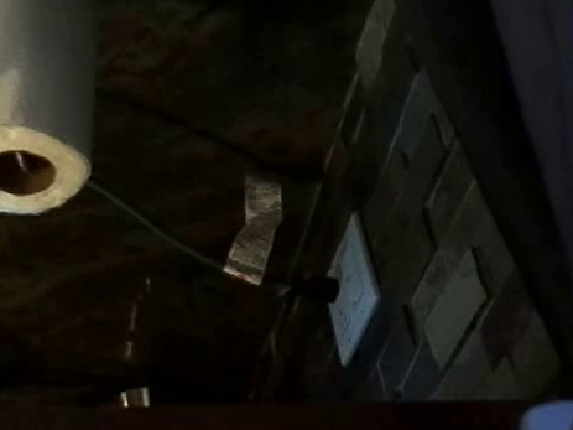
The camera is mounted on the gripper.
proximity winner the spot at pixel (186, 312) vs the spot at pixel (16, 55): The spot at pixel (16, 55).
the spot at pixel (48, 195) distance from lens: 0.65 m.
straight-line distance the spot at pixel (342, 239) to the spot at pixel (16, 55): 0.41 m.
